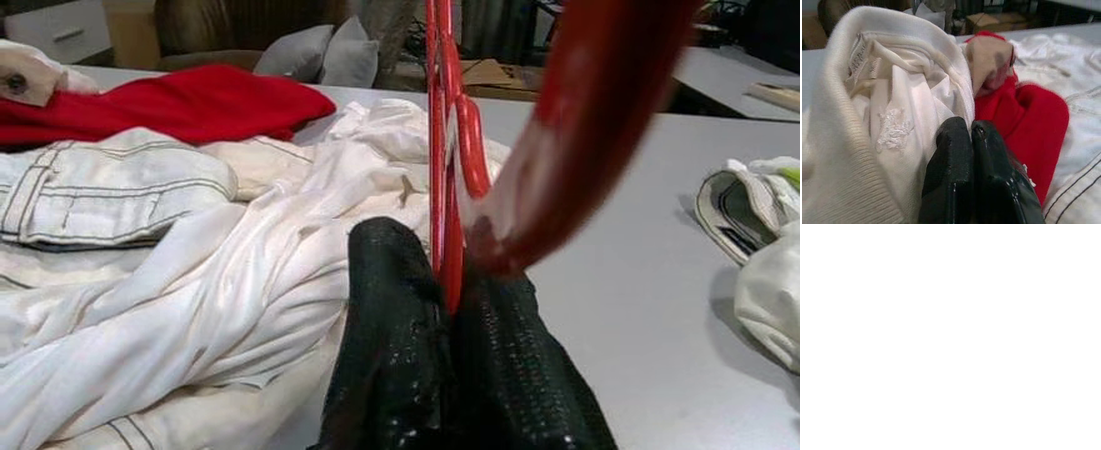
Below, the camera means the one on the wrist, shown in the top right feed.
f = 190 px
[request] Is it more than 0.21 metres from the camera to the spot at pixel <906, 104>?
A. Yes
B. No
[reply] B
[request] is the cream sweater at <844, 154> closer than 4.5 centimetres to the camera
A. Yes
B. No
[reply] B
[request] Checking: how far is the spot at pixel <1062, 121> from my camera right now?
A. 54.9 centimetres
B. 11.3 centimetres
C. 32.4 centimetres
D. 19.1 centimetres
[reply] B
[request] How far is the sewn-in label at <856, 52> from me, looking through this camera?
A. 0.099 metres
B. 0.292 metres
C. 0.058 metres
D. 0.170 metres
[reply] A
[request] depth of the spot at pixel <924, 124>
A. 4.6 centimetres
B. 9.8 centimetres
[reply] B
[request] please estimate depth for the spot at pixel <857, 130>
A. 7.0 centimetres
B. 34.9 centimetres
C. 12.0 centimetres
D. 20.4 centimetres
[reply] A
